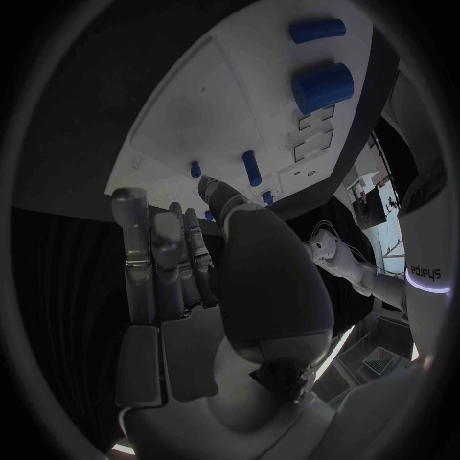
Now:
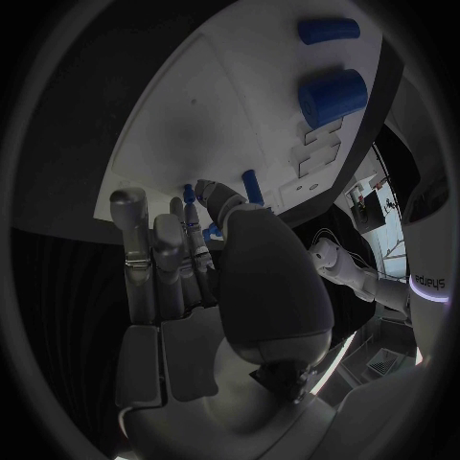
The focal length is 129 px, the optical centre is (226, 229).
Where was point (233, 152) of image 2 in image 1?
[234, 134]
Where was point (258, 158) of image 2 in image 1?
[256, 141]
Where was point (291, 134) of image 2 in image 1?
[287, 121]
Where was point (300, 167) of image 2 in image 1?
[295, 150]
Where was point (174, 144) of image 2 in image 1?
[185, 124]
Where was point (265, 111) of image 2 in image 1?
[263, 100]
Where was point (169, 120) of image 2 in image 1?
[182, 104]
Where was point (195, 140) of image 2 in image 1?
[202, 122]
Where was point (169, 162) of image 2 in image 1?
[179, 140]
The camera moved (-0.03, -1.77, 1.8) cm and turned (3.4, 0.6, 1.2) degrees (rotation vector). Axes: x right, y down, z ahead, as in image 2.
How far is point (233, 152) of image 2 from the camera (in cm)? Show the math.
Match in image 1: (234, 134)
Lens distortion: too large to triangulate
Estimated depth ≈ 11.5 cm
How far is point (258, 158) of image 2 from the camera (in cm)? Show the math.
Match in image 1: (256, 141)
Lens distortion: too large to triangulate
Estimated depth ≈ 13.1 cm
